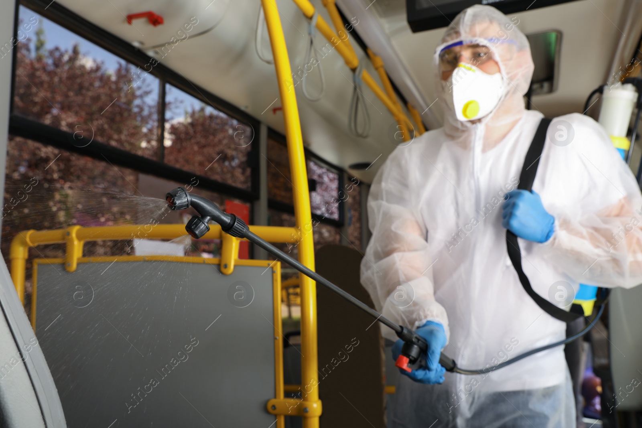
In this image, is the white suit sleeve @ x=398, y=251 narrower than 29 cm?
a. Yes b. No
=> a.
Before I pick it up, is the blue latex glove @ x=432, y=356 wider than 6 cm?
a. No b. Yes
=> b.
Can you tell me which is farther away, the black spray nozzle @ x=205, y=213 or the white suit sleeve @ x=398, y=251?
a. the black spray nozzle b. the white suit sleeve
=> b.
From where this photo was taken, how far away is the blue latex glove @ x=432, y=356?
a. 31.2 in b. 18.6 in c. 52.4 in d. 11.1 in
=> c.
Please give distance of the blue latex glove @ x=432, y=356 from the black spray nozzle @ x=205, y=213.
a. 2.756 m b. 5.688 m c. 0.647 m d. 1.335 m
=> c.
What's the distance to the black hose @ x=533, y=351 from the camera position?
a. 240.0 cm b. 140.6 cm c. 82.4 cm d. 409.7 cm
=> b.
